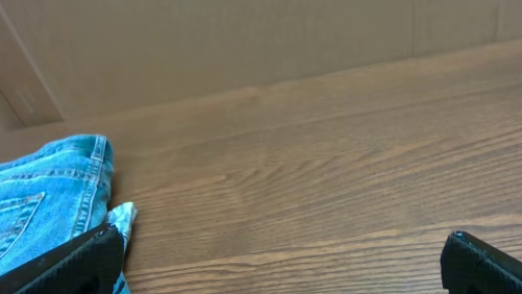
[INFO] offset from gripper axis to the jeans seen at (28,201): Left by 0.23 m / down by 0.12 m.
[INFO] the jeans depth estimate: 0.30 m.
